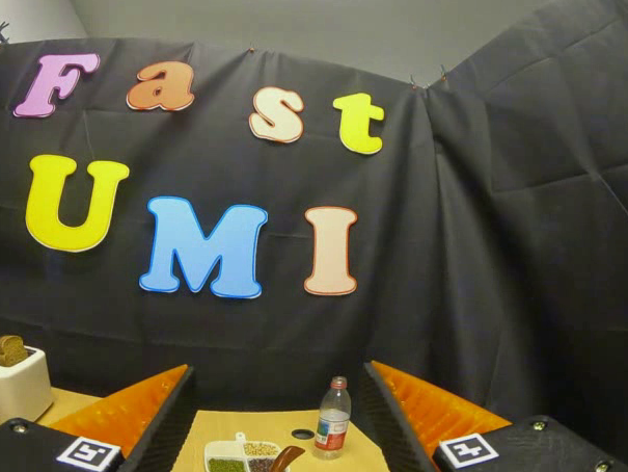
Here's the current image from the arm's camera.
If I'm looking through this camera, how far away is the spot at pixel <105, 143>? Report lengths in metres.
=> Approx. 0.848 metres.
If I'm looking through this camera, how far away is the spot at pixel <133, 75>? Report lengths in metres.
=> Approx. 0.902 metres.
If I'm looking through this camera, how far away is the spot at pixel <526, 332>? Report lengths in metres.
=> Approx. 0.675 metres.
If I'm looking through this camera, how far away is the spot at pixel <416, 69>? Report lengths in metres.
=> Approx. 2.316 metres.
If I'm looking through this camera, how far away is the spot at pixel <441, 223>? Report lengths in metres.
=> Approx. 1.024 metres.
If I'm looking through this camera, how far away is the spot at pixel <534, 265>? Report lengths in metres.
=> Approx. 0.693 metres.
If you measured straight from the spot at pixel <486, 66> to the spot at pixel <133, 75> with a ruler, what would you get? Report lengths in metres.
=> Approx. 1.299 metres.
How far from the camera would you say the spot at pixel <486, 66> is? Report lengths in metres.
=> Approx. 0.996 metres.
